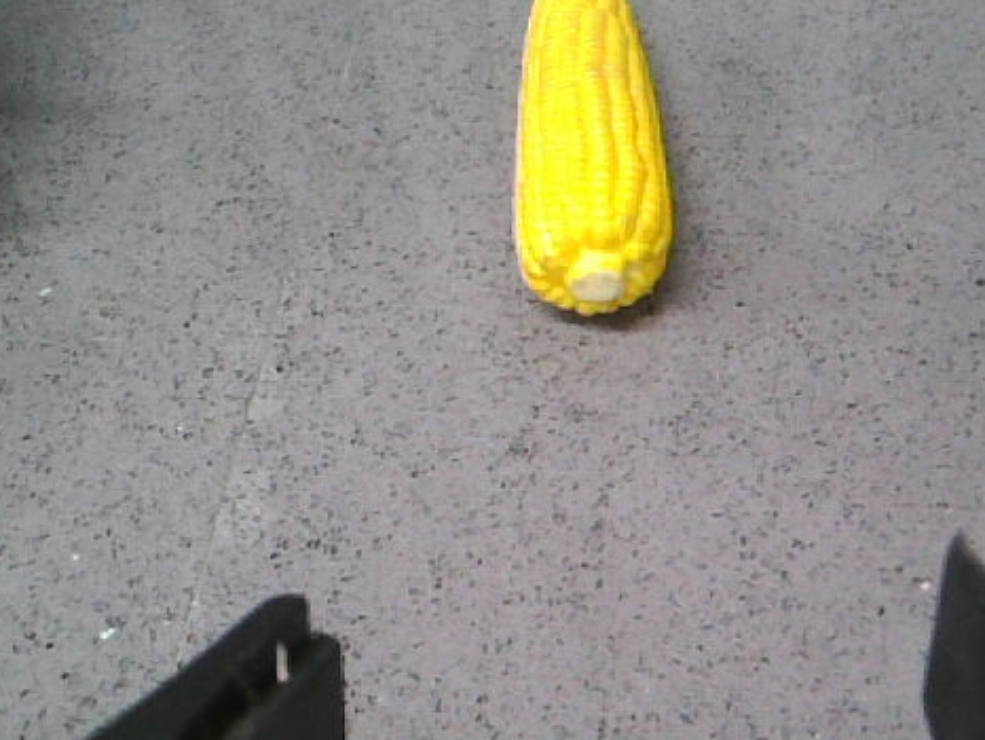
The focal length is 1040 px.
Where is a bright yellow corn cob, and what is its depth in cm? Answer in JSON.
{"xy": [595, 189], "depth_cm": 32.3}
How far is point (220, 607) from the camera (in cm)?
28.4
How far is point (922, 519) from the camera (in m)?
0.303
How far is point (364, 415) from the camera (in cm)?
32.4
